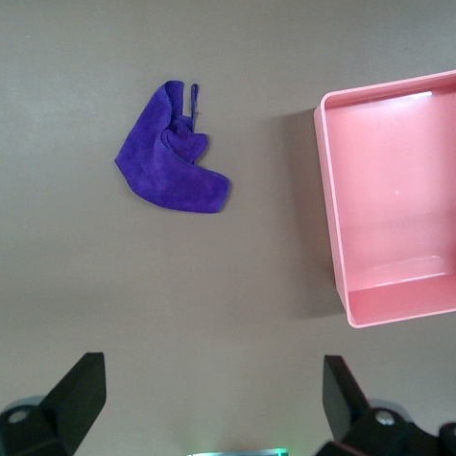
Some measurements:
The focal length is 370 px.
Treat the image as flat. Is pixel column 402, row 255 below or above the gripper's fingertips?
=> above
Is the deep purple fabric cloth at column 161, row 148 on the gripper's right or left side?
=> left
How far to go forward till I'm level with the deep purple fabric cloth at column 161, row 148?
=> about 0.367 m
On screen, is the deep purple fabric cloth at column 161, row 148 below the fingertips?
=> no
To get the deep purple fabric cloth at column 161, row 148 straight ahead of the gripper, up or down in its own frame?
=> up
